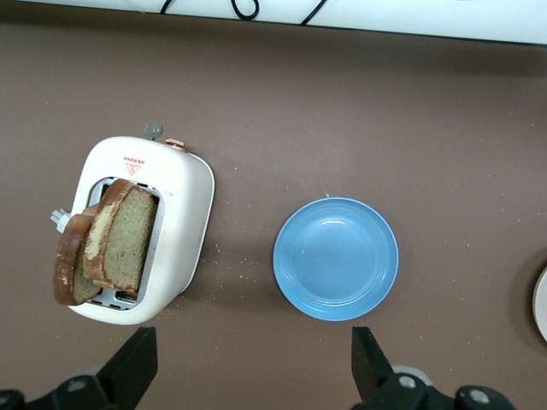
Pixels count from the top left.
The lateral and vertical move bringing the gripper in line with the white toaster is 10.8 centimetres left and 8.2 centimetres up.
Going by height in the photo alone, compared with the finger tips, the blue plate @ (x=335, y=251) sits higher.
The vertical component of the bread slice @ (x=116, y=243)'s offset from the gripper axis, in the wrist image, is 1.5 centimetres up.
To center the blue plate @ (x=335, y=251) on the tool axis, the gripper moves 10.6 centimetres right and 4.1 centimetres down.
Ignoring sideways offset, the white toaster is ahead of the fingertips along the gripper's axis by 22.3 centimetres.
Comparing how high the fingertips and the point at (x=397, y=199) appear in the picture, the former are lower.
